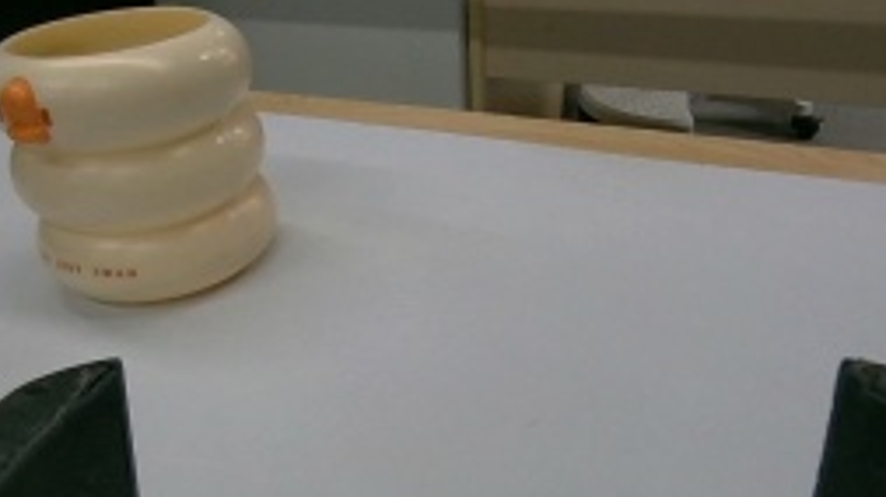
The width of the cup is 0.097m.
